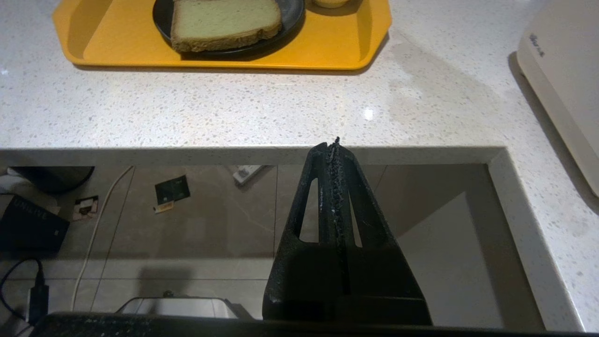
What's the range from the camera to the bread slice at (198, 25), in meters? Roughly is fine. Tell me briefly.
0.38 m or so.

